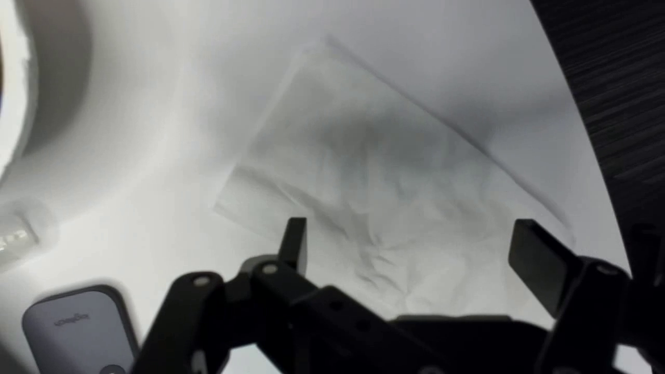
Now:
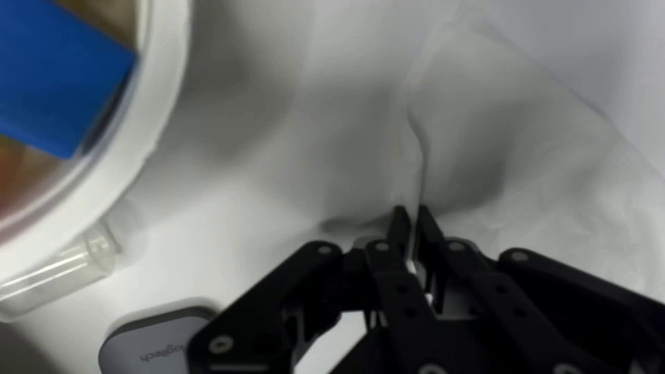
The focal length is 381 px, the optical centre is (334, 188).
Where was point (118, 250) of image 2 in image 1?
[36, 240]
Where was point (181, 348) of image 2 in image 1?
[86, 316]
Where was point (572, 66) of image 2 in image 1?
[407, 87]
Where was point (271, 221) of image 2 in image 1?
[159, 216]
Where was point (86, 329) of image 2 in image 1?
[15, 302]
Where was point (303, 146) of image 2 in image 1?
[180, 157]
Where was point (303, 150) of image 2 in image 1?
[180, 160]
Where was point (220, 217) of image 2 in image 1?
[116, 214]
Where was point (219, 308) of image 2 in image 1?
[121, 287]
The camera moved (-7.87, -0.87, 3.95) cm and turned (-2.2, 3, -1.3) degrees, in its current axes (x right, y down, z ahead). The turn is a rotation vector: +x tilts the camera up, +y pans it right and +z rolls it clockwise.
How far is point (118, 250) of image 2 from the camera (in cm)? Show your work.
In image 1: (36, 240)
Lens distortion: small
Corrected for the turn = (36, 240) rotated by (2.2, -3, 1.3) degrees = (3, 220)
Shift in x = 3 − 118 = -115 px
Pixels from centre = 3 − 334 = -331 px
Depth = (focal length × move right − pixels from centre × move ahead) ÷ shift = (381 × (-7.87) − (-331) × 3.95) ÷ (-115) = (-2998.47 − (-1307.45)) ÷ (-115) = -1691.02 ÷ (-115) = 14.7 cm
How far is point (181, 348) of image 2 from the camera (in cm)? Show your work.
In image 1: (86, 316)
Lens distortion: small
Corrected for the turn = (86, 316) rotated by (2.2, -3, 1.3) degrees = (57, 298)
Shift in x = 57 − 181 = -124 px
Pixels from centre = 57 − 334 = -277 px
Depth = (focal length × move right − pixels from centre × move ahead) ÷ shift = (381 × (-7.87) − (-277) × 3.95) ÷ (-124) = (-2998.47 − (-1094.15)) ÷ (-124) = -1904.32 ÷ (-124) = 15.4 cm
